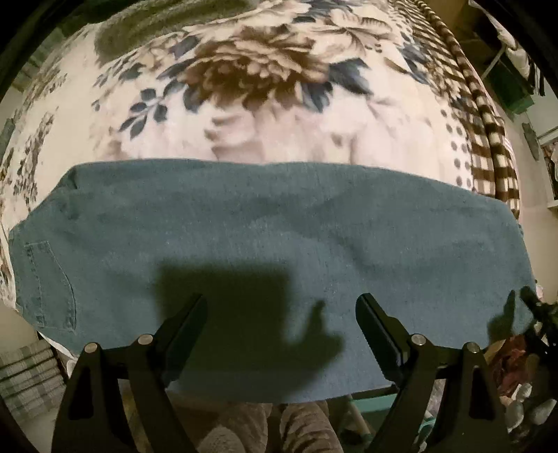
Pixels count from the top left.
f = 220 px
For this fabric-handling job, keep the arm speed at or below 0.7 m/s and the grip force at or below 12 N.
Query: What depth would a depth sensor at the camera report for the floral blanket at column 243, row 69? [millimeters] Tell me briefly.
Result: Close to 164 mm.
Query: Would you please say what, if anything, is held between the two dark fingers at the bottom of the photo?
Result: Nothing can be seen held between the two dark fingers.
Query: Need depth of the point at column 289, row 135 from the camera. [millimeters] Tell me briefly.
Result: Maybe 161 mm.
Query: Please give distance of the point at column 389, row 176 from the floral blanket at column 243, row 69. [millimeters] Tell me briefly.
Result: 172 mm
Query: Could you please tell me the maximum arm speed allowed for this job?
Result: The maximum arm speed allowed is 0.7 m/s.
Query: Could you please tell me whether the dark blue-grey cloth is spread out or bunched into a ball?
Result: The dark blue-grey cloth is mostly spread out flat, with a few creases.
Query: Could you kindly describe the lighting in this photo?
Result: Fairly bright, with soft shadows on the cloth.
Query: In terms of distance to the camera, which is greater: the point at column 382, row 342 or the point at column 327, row 332? Tell me briefly.
Result: Looks like the point at column 327, row 332.
